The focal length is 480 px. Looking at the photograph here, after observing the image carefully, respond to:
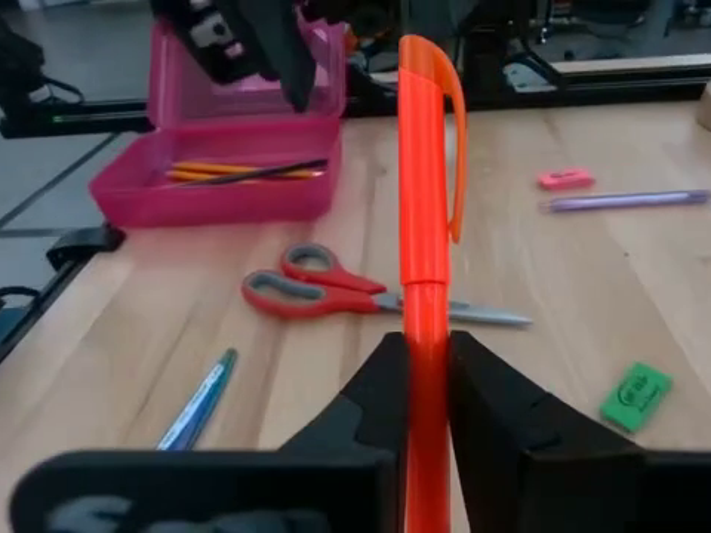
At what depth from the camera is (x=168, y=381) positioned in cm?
28.7

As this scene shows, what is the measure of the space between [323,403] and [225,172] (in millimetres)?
303

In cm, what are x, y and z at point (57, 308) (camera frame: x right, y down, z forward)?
(-21.7, 3.1, 35.5)

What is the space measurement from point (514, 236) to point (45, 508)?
1.198 feet

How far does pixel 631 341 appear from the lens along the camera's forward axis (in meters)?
0.273

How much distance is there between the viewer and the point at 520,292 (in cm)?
31.7

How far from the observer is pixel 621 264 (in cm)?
32.8

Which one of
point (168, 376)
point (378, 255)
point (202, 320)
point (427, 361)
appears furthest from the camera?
point (378, 255)

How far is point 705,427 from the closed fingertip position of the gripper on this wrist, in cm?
20.4

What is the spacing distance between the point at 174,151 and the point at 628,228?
0.451 m

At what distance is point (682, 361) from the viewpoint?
256 millimetres

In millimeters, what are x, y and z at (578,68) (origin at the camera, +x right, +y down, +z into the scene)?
(305, -270, 640)

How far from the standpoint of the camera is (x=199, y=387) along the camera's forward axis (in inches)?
10.88

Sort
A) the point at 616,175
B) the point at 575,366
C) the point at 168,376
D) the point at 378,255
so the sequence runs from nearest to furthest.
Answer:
the point at 575,366
the point at 168,376
the point at 378,255
the point at 616,175

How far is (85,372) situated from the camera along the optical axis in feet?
0.985

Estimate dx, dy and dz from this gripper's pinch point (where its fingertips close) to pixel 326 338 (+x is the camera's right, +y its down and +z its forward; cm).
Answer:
(-3.3, 2.6, 19.3)

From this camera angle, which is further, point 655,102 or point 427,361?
point 655,102

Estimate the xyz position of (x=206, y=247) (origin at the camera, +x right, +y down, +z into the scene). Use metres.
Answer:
(-0.122, -0.015, 0.399)

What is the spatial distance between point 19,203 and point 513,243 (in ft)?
8.909

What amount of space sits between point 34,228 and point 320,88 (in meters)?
2.185

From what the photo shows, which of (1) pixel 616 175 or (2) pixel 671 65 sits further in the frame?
(2) pixel 671 65

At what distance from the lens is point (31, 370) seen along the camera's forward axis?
306 millimetres

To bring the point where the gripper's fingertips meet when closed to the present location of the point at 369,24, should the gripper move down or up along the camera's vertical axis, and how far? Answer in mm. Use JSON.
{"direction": "up", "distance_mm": 147}

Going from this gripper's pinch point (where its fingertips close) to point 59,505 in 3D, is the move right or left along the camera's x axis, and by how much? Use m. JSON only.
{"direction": "left", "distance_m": 0.038}

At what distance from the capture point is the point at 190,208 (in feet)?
1.369

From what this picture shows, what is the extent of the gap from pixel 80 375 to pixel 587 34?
13.192 ft

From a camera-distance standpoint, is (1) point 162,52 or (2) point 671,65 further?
(2) point 671,65
